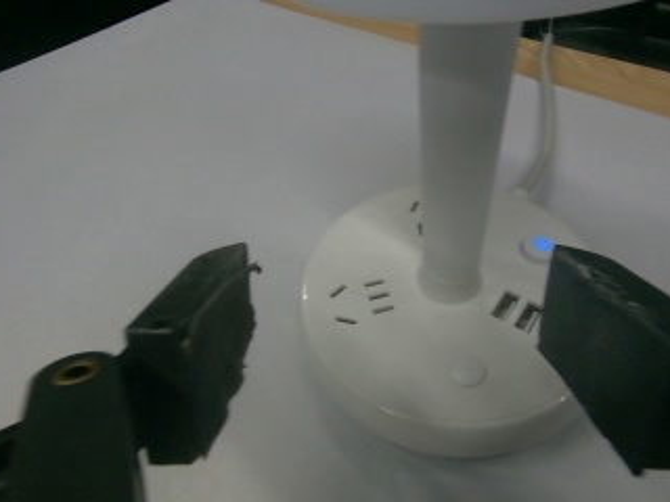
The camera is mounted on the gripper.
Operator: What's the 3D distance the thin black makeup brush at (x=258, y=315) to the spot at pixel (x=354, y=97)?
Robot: This image doesn't seem to have a thin black makeup brush in it.
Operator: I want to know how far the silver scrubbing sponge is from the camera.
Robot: I don't see any silver scrubbing sponge in this image.
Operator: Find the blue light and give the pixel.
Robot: (x=539, y=245)
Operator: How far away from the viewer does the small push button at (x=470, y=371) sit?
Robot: around 14.7 centimetres
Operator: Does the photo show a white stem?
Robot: yes
